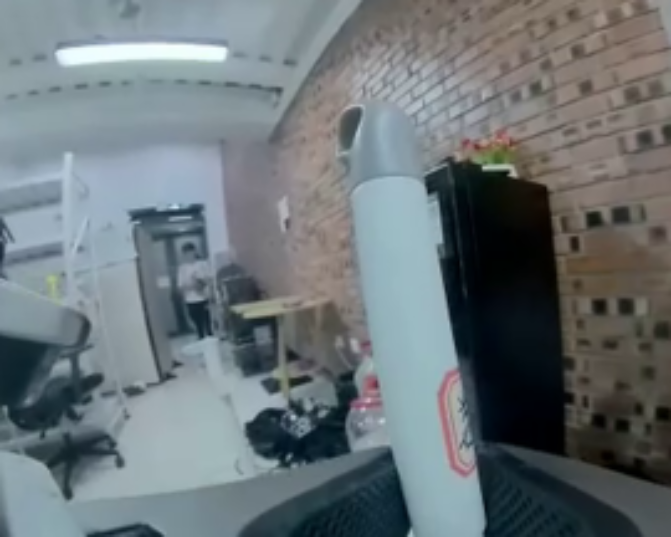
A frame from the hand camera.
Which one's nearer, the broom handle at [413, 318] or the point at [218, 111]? the broom handle at [413, 318]
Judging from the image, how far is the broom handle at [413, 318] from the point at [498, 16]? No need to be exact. roughly 1259mm
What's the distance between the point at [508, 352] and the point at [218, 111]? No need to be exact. roughly 3478mm
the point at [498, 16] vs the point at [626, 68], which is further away the point at [498, 16]
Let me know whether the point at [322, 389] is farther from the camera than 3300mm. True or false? false
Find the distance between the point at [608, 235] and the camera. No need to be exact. roughly 557mm
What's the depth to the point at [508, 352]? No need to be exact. roughly 581mm
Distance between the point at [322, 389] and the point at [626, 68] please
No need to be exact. roughly 2725mm
